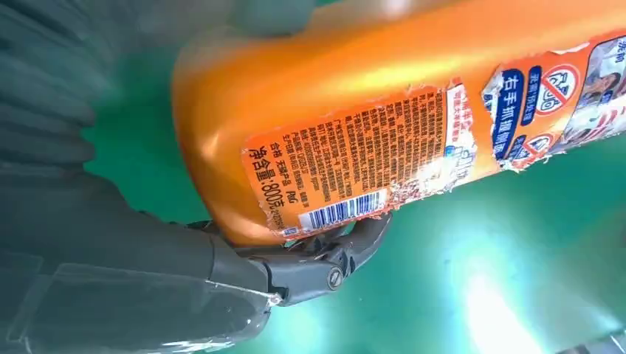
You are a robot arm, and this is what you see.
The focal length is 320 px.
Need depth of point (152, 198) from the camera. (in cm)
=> about 17.6 centimetres
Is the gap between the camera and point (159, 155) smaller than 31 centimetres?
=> yes
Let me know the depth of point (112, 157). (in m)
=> about 0.156 metres
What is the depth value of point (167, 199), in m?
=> about 0.178 metres
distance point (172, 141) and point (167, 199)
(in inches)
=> about 1.5 inches
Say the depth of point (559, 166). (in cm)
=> about 22.7 centimetres
